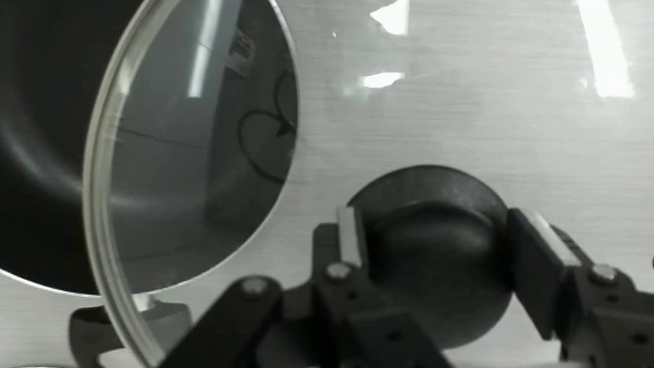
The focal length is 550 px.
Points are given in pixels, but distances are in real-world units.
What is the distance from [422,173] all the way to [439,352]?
8.4 cm

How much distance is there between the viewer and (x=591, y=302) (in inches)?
4.51

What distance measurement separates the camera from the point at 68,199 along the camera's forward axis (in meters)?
0.42

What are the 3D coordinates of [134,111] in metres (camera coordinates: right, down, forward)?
(-0.077, -0.029, 0.219)

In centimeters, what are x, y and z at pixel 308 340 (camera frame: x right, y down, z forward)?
(-0.4, 3.4, 11.7)

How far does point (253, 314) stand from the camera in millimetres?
109

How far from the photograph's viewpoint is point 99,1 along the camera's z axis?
1.287 feet

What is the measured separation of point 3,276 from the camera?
47.7 centimetres

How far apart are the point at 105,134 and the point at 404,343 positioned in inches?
6.42

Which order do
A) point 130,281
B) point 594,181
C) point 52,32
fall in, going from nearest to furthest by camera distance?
point 130,281
point 52,32
point 594,181

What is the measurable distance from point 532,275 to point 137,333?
16.4cm

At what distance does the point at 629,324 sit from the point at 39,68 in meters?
0.42

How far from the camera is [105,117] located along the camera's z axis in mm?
213

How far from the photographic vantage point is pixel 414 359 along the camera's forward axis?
0.09 m

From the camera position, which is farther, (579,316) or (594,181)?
(594,181)

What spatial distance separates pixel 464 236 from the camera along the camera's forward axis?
0.15 meters

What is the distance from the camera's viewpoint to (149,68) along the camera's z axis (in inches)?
8.48

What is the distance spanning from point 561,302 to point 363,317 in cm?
5.8

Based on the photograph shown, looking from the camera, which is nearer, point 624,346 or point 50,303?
point 624,346

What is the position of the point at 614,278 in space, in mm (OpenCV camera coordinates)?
(66, 22, 123)

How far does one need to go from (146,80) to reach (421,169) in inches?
4.59

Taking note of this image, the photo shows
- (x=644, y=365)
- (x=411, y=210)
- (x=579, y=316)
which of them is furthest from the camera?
(x=411, y=210)

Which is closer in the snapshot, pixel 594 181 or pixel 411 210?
pixel 411 210
